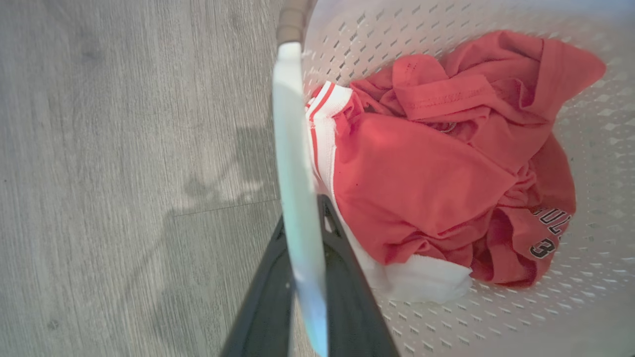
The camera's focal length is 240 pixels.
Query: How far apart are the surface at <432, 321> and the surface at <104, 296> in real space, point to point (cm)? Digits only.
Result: 27.9
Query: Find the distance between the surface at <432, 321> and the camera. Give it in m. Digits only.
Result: 0.164
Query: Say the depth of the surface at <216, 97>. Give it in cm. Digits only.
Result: 23.6
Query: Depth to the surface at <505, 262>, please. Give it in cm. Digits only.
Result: 18.5
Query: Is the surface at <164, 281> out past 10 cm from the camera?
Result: Yes.
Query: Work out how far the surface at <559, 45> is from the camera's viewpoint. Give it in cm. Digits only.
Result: 16.6
